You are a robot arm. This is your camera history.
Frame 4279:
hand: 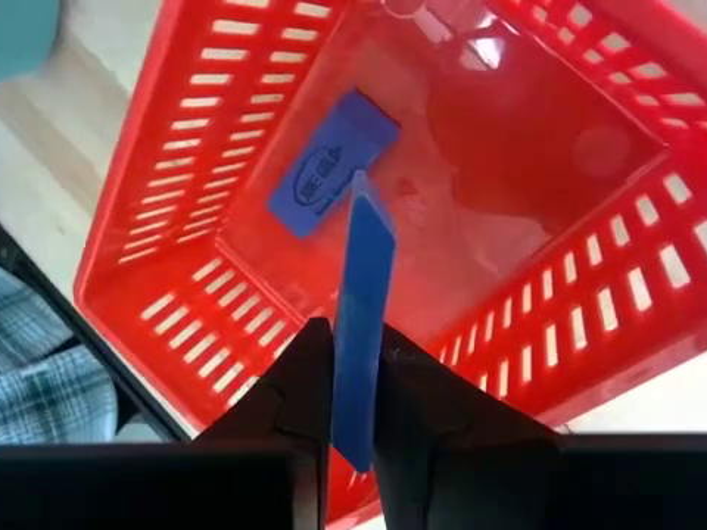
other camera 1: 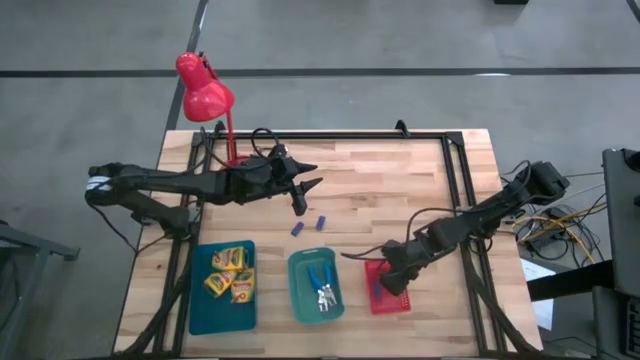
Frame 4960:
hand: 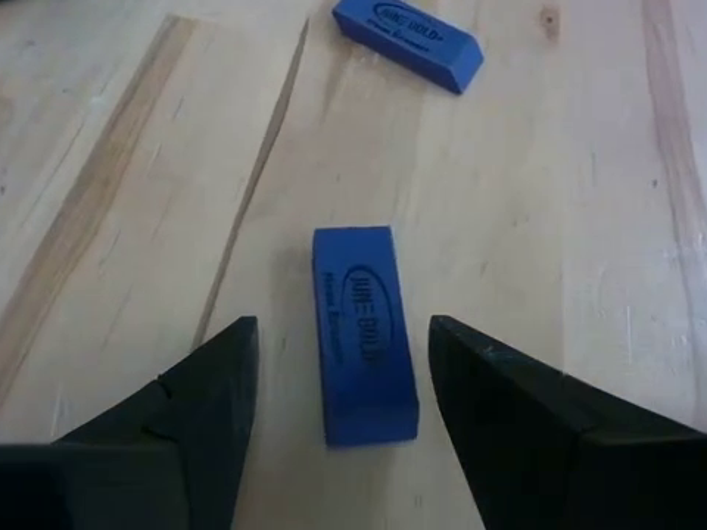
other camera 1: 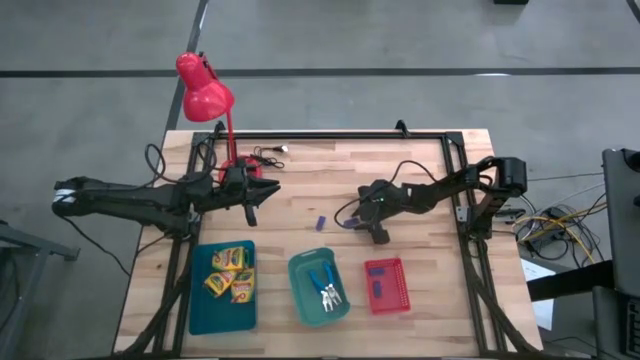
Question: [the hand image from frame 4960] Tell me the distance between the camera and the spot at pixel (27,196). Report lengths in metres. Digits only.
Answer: 0.112

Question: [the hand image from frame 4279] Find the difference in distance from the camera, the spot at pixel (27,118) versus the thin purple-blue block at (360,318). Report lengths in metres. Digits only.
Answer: 0.141

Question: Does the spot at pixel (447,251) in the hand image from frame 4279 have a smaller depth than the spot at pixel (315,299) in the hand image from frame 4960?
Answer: no

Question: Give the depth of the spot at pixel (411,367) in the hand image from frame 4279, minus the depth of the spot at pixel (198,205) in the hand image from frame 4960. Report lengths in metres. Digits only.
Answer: -0.039

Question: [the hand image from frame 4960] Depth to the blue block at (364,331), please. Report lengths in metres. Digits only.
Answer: 0.107

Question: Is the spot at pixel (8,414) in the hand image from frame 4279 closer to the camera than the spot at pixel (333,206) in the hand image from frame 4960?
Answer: no

